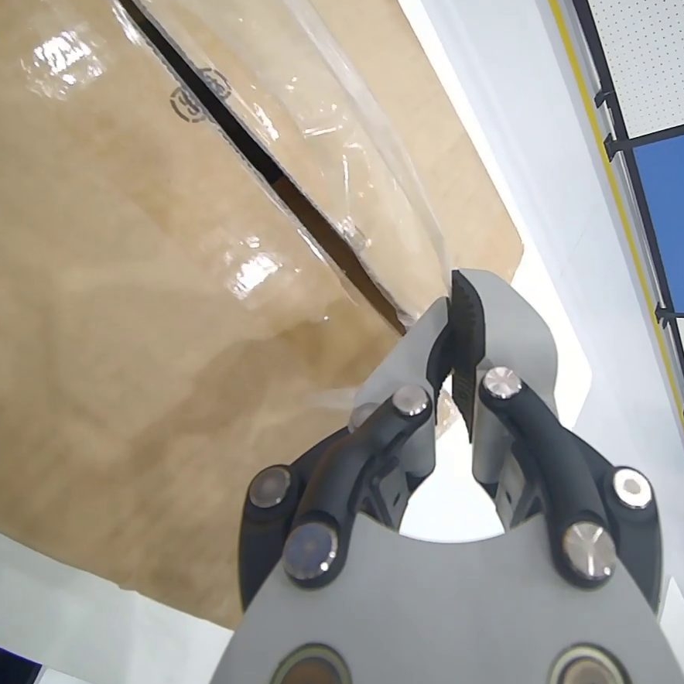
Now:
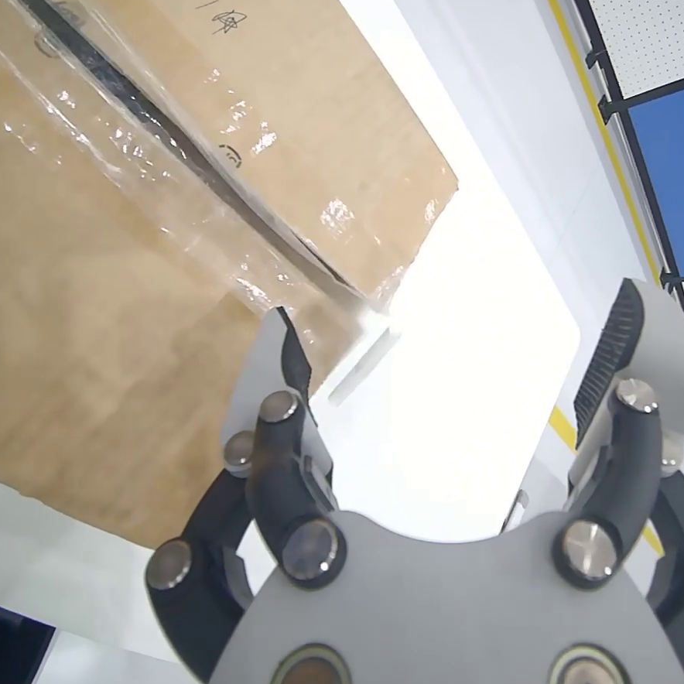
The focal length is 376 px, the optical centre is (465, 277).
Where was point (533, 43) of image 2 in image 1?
[545, 79]
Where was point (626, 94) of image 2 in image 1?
[631, 134]
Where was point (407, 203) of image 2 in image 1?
hidden
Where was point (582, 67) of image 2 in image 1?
[591, 107]
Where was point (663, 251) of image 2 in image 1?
[659, 286]
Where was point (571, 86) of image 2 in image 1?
[580, 124]
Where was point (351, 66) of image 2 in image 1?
[447, 139]
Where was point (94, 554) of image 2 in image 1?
[126, 608]
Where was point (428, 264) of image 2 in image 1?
hidden
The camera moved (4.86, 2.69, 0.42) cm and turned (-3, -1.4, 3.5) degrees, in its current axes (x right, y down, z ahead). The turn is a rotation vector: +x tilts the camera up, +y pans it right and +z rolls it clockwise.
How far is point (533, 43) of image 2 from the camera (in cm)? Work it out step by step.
Match in image 1: (545, 79)
Lens distortion: too large to triangulate
Depth by eye ≈ 175.1 cm
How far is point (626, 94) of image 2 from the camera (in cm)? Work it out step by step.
Match in image 1: (631, 134)
Lens distortion: too large to triangulate
Depth by eye ≈ 214.2 cm
